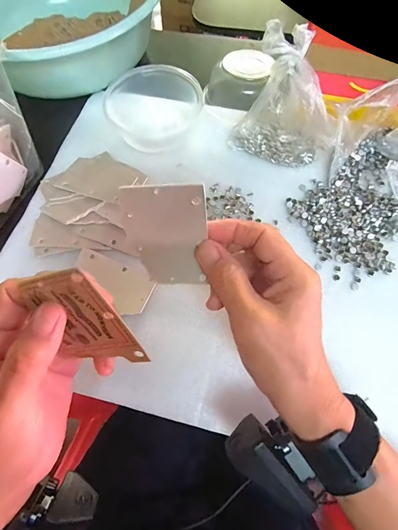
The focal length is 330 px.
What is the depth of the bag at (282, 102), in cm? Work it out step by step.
Opposite edges: (277, 19), (277, 165)
Physical size: about 15.8 cm
Apparent size = 165 - 19 = 146 px
Depth = focal length * physical size / apparent size = 330 * 15.8 / 146 = 35.7 cm
